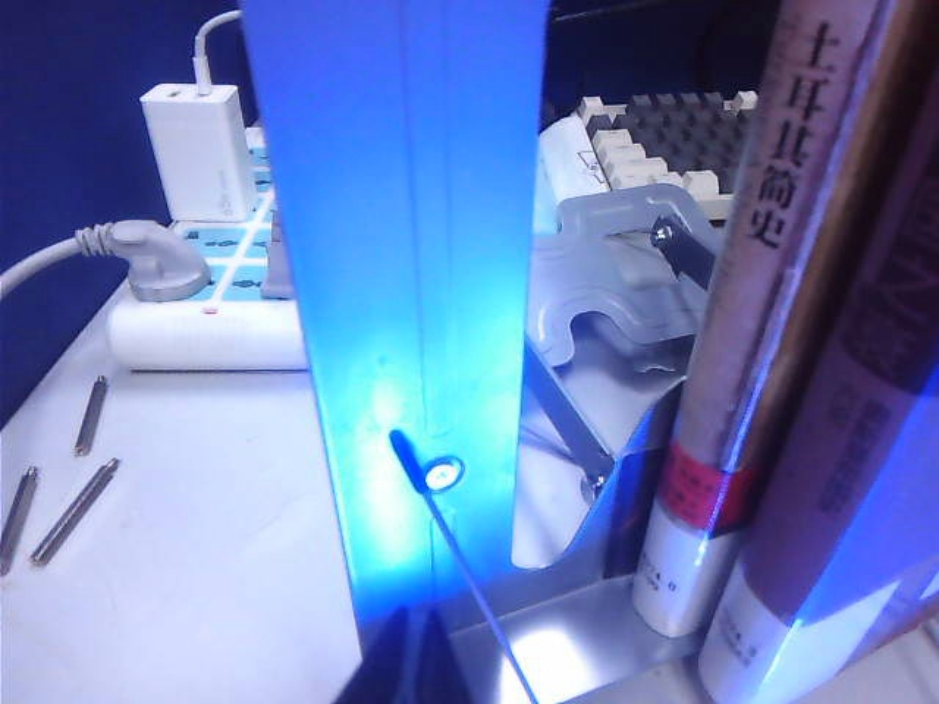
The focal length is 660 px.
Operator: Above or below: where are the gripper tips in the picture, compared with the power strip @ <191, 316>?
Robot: In the picture, the gripper tips are below the power strip @ <191, 316>.
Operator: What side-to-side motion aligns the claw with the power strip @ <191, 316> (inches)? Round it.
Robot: It comes to 5 inches left.
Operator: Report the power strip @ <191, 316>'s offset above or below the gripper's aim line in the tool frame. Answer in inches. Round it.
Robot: You'd move 2 inches down.
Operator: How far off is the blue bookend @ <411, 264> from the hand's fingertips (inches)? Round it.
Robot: Distance is 2 inches.
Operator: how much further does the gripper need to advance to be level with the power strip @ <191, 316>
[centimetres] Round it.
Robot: Approximately 21 centimetres.
